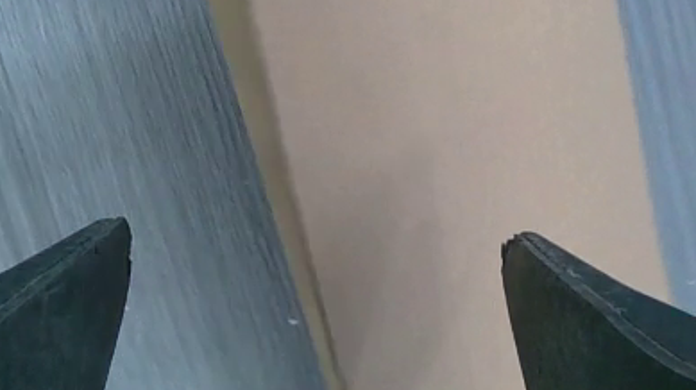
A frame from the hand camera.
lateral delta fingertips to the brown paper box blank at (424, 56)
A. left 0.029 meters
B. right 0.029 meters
B

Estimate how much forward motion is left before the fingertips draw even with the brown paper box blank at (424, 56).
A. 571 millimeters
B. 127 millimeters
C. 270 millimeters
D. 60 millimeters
D

